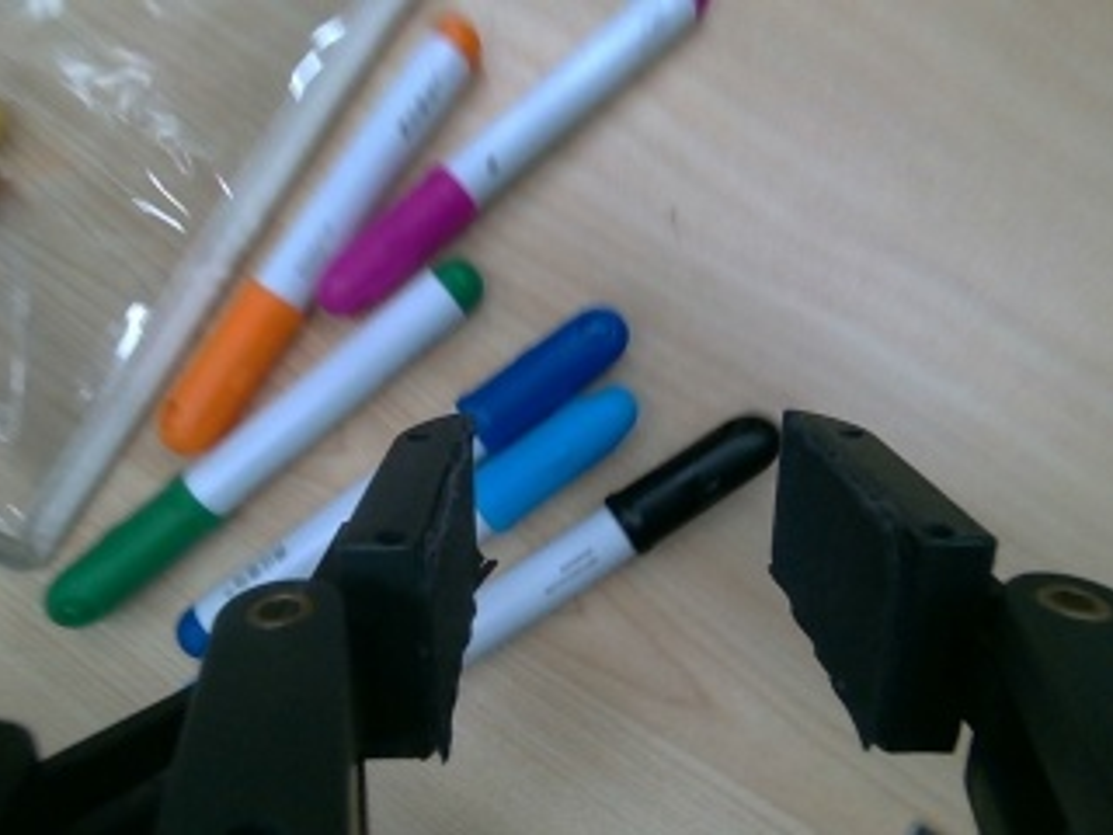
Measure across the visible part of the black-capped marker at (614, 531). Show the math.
Real span ≈ 1.4 cm
Edge pixels: (600, 510), (630, 557)
Span in the image = √((630 - 600)² + (557 - 510)²) = 56 px
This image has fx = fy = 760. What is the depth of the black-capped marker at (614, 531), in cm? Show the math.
Depth = focal length × real span / span in the image = 760 × 1.4 / 56 = 19.0 cm
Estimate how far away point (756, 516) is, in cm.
19.9
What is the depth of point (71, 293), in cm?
20.5
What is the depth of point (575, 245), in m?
0.21
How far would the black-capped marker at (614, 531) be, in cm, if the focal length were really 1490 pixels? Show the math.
Depth = focal length × real span / span in the image = 1490 × 1.4 / 56 = 37.2 cm
